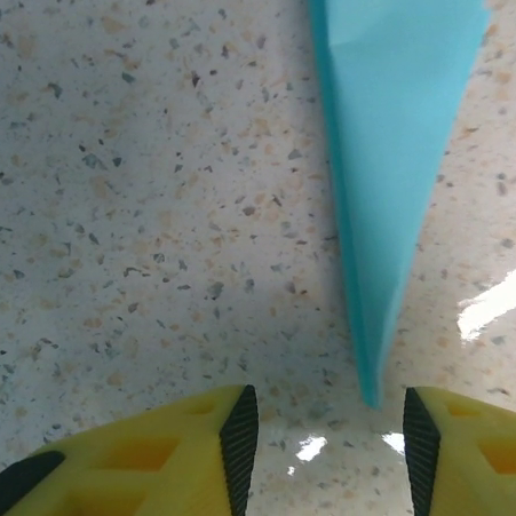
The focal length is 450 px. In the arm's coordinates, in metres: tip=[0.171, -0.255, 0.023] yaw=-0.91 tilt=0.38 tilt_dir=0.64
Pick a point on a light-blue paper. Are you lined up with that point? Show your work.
Light-blue paper: pixel (398, 33)
Spot straight below the gripper: (329, 380)
Offset right in the image ~ 0.014 m
Offset up in the image ~ 0.078 m
Image right, in the arm's axes = (cos(yaw), sin(yaw)) = (cos(-0.91), sin(-0.91)) = (0.614, -0.790)
Image up, in the arm's axes = (-sin(yaw), cos(yaw)) = (0.790, 0.614)
Move = offset right * image right + offset up * image up = 0.014 * (0.614, -0.790) + 0.078 * (0.790, 0.614) = (0.070, 0.037) m
Goal = tip + move = (0.171, -0.255) + (0.070, 0.037) = (0.241, -0.218) m
Distance to move = sqrt(0.070**2 + 0.037**2) = 0.079 m
Lined up (within 0.02 m)? 0.079 >= 0.02, so no
